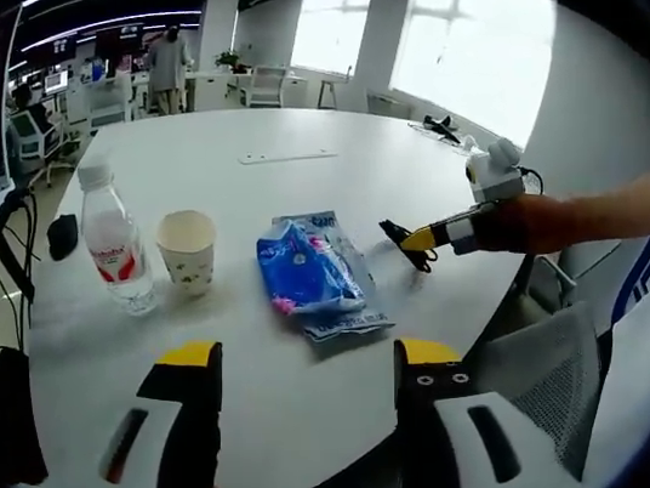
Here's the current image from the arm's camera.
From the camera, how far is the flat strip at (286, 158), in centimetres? 62.5 cm from the camera.
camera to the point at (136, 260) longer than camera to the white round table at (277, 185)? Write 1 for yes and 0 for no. 0
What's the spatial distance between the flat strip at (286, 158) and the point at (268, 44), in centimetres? roughly 558.6 cm
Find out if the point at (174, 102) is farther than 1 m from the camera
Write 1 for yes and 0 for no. 1
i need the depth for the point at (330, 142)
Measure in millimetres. I'd estimate 797 mm.
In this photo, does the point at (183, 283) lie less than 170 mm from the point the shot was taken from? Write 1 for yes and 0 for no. 0
